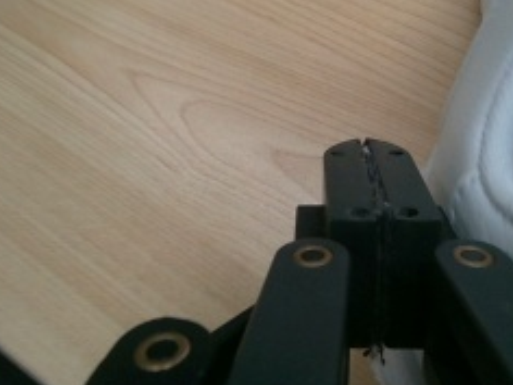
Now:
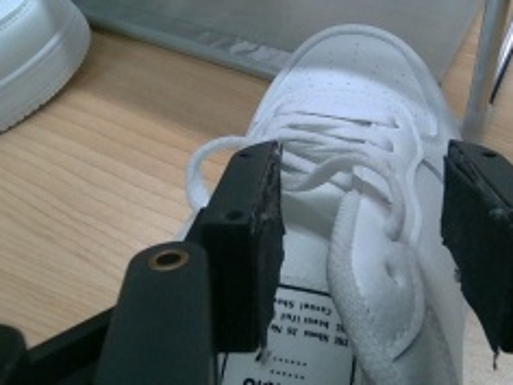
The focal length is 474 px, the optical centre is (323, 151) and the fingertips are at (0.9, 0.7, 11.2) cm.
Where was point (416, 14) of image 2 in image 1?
out of view
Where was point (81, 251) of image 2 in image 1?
[313, 35]
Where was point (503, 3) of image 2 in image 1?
out of view
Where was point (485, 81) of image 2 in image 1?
out of view
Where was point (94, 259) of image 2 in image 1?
[331, 45]
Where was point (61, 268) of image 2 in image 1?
[295, 49]
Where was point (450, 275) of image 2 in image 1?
out of view
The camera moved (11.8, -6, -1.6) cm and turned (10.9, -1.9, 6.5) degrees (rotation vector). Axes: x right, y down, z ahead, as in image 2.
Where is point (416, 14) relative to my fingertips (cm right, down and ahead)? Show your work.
Match in image 1: out of view, so can't triangulate
Depth ~ 33.5 cm
Right of the camera = (x - centre x) * depth / focal length = (416 - 323) * 33.5 / 474 = 6.6 cm
Down from the camera = (y - centre y) * depth / focal length = (14 - 151) * 33.5 / 474 = -9.7 cm
Offset = (right, down, depth) - fingertips = (6.6, -9.7, 33.5) - (0.9, 0.7, 11.2) = (5.7, -10.4, 22.3) cm
Between the fingers? no
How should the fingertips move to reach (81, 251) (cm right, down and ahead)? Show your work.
Match in image 1: (313, 35)
Lens distortion: small
With the camera's turn undone = (313, 35) rotated by (-10.9, 1.9, -6.5) degrees = (321, 128)
Parallax in x = 321 - 81 = 240 px
Pixels from centre = 321 - 323 = -2 px
Depth = (focal length * move right - pixels from centre * move ahead) / parallax = (474 * 11.8 - (-2) * (-1.6)) / 240 = (5593.2 - 3.2) / 240 = 5590 / 240 = 23.3 cm
Right of the camera = (x - centre x) * depth / focal length = (81 - 323) * 23.3 / 474 = -11.9 cm
Down from the camera = (y - centre y) * depth / focal length = (251 - 151) * 23.3 / 474 = 4.9 cm
Offset = (right, down, depth) - fingertips = (-11.9, 4.9, 23.3) - (0.9, 0.7, 11.2) = (-12.8, 4.2, 12.1) cm
Between the fingers? no
